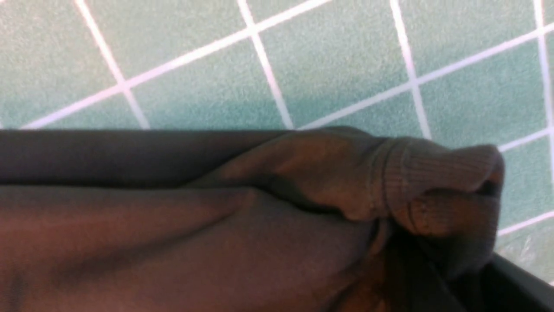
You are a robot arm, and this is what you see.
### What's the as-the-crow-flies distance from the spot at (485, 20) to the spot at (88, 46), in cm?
12.8 centimeters

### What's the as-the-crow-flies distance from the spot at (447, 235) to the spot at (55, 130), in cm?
12.1 centimeters

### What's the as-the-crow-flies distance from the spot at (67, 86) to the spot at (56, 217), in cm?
4.2 centimeters

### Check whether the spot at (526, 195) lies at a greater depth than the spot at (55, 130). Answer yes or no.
yes

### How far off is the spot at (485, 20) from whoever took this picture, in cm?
12.9 centimeters

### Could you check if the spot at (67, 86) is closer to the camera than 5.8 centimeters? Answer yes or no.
no

